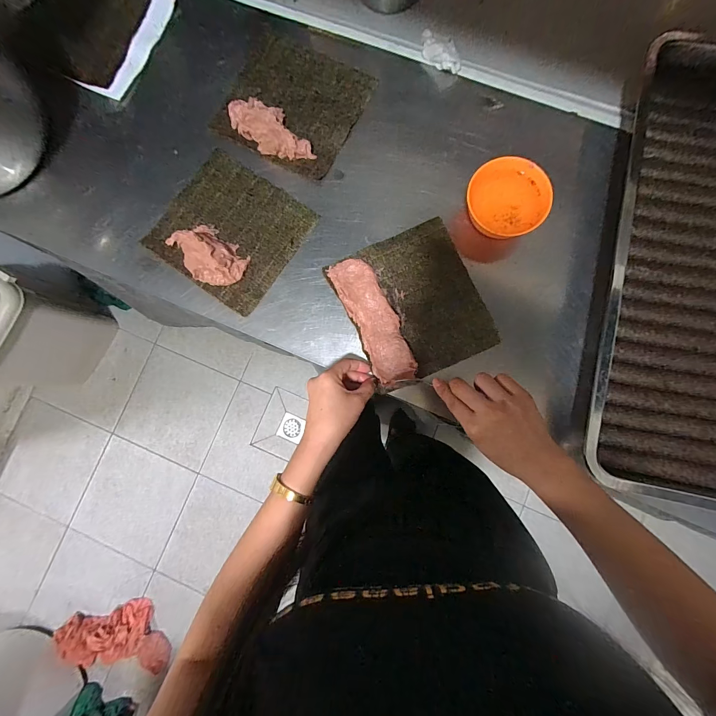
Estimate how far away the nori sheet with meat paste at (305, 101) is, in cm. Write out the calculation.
Endpoints: (237, 74), (350, 133)
Physical span ≈ 18.9 cm
Apparent span = √((350 - 237)² + (133 - 74)²) = 127 px
Focal length ≈ 320 px
Distance from the camera = focal length · physical span / apparent span = 320 · 18.9 / 127 = 47.6 cm
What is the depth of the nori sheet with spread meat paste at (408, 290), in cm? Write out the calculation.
Endpoints: (378, 241), (443, 369)
Physical span ≈ 20.1 cm
Apparent span = √((443 - 378)² + (369 - 241)²) = 144 px
Distance from the camera = focal length · physical span / apparent span = 320 · 20.1 / 144 = 44.7 cm
